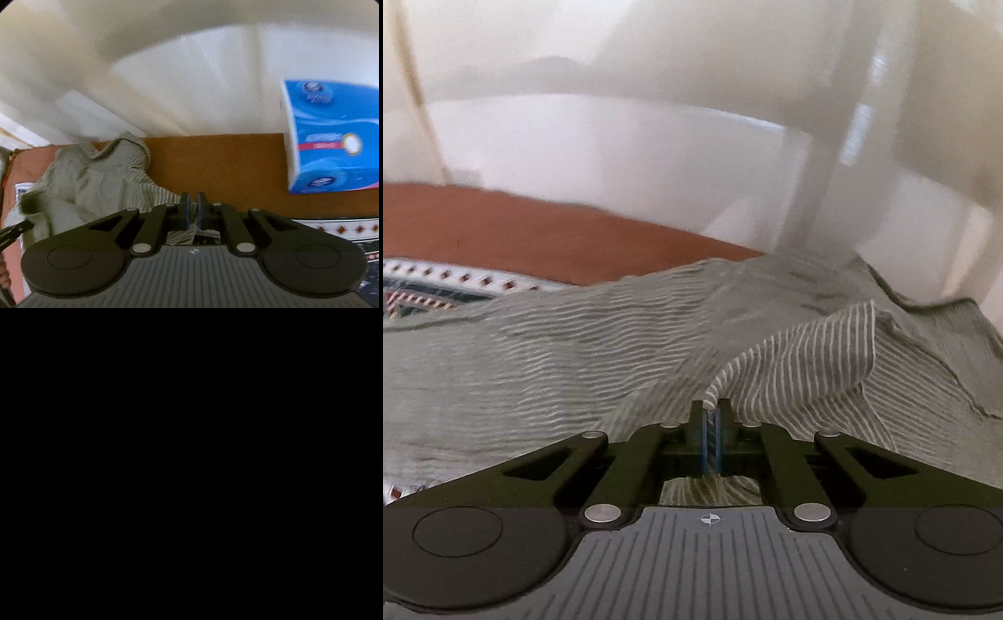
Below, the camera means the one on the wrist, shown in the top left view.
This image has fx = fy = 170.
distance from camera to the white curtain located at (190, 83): 0.180m
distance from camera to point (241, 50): 0.135m
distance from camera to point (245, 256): 0.051m
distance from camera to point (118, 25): 0.113m
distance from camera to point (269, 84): 0.160m
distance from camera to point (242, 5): 0.094m
